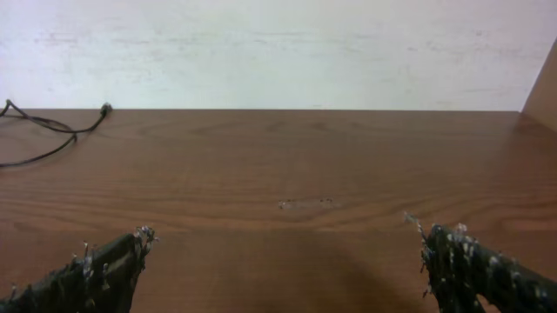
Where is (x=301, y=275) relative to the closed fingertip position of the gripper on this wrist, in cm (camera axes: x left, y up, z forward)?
(-2.5, -8.2, 17.8)

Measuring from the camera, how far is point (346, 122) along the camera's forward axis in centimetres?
56.3

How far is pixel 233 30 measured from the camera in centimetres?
53.2

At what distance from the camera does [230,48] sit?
21.57 inches

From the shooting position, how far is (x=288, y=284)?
265 mm

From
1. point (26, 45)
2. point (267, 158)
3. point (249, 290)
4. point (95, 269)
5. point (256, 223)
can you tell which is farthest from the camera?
point (26, 45)

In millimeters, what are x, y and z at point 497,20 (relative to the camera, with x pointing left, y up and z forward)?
(-418, 254, 527)

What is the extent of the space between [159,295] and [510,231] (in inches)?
15.12

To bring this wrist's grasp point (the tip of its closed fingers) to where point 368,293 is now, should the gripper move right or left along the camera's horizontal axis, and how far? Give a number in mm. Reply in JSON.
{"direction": "right", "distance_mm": 85}

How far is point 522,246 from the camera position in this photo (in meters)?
0.304

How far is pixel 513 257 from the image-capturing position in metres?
0.291

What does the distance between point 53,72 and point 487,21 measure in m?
0.860

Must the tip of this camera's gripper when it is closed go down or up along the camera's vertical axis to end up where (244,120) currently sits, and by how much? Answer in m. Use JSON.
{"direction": "up", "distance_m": 0.104}

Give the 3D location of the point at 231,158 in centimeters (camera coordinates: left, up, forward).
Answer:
(6.9, -0.6, 44.8)

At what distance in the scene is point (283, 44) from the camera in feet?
1.789

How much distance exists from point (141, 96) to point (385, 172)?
50.7 centimetres

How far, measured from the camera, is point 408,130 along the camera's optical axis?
1.759 ft

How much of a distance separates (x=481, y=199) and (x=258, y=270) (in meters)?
0.308

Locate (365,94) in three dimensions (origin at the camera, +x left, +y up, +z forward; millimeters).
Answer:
(-191, 129, 598)

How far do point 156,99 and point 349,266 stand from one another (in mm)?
514

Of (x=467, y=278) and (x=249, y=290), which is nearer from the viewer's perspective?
(x=467, y=278)

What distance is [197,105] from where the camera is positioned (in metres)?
0.610

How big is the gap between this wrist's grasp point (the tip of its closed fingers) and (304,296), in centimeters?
18.7

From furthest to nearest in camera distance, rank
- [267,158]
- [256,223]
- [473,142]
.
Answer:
[473,142], [267,158], [256,223]

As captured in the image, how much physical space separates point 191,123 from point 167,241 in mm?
292

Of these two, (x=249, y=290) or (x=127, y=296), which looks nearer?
(x=127, y=296)
